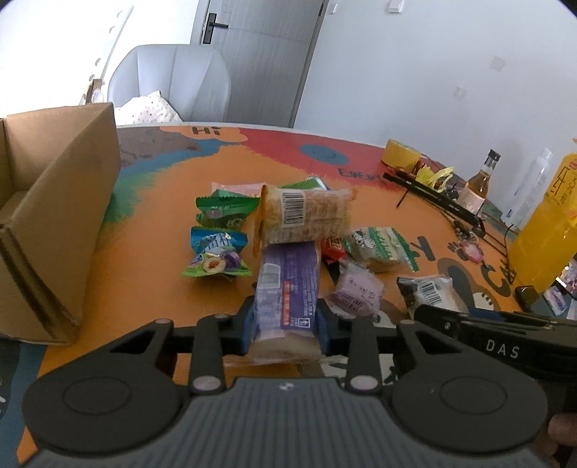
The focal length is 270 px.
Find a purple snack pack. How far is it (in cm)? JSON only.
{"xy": [289, 284], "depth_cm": 15.8}
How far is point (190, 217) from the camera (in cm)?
25.0
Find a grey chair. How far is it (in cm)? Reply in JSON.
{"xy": [170, 83], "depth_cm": 82.4}
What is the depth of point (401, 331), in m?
0.087
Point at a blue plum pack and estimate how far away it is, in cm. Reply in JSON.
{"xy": [216, 256], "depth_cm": 18.7}
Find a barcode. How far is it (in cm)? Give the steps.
Pixel: (293, 208)
Opposite edges: (293, 191), (293, 225)
Size in pixels = 225 - 191 = 34 px
Real size ~ 2.5 cm
Depth = focal length * real size / size in pixels = 270 * 2.5 / 34 = 19.9 cm
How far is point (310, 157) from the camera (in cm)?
44.0
